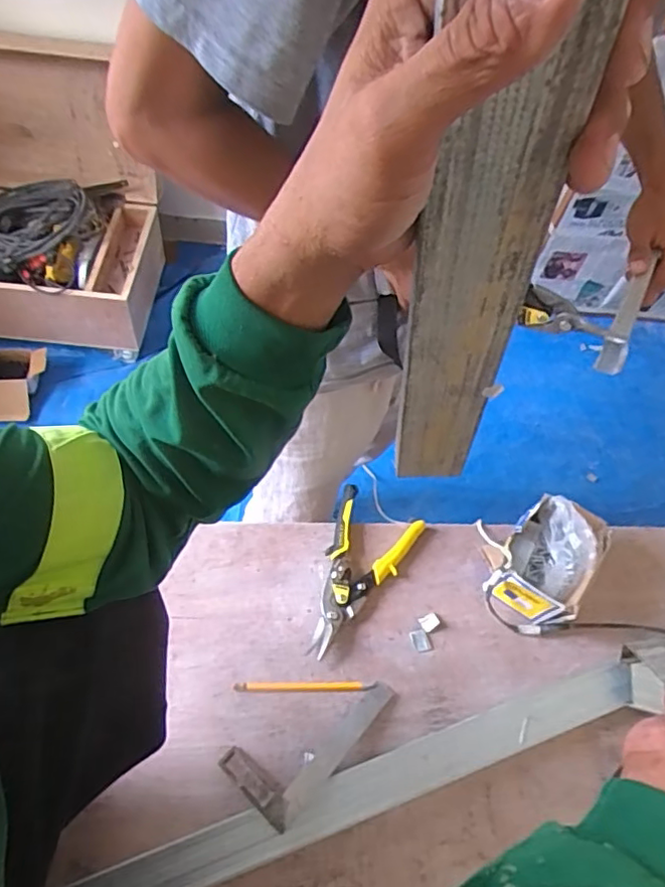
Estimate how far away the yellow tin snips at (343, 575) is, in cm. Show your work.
Edge pixels: (352, 485), (318, 660)
Physical size parallel to the image plane ≈ 24.6 cm
Size in pixels = √((352 - 318)² + (660 - 485)²) = 178 px
Focal length ≈ 590 px
Depth = focal length · physical size / size in pixels = 590 · 24.6 / 178 = 81.5 cm
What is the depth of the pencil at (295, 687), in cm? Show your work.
Edge pixels: (233, 688), (373, 686)
Physical size parallel to the image plane ≈ 17.8 cm
Size in pixels = √((373 - 233)² + (688 - 686)²) = 140 px
Depth = focal length · physical size / size in pixels = 590 · 17.8 / 140 = 75.0 cm
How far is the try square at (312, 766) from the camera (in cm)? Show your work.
Edge pixels: (387, 685), (268, 824)
Physical size parallel to the image plane ≈ 22.1 cm
Size in pixels = √((387 - 268)² + (824 - 685)²) = 183 px
Depth = focal length · physical size / size in pixels = 590 · 22.1 / 183 = 71.3 cm
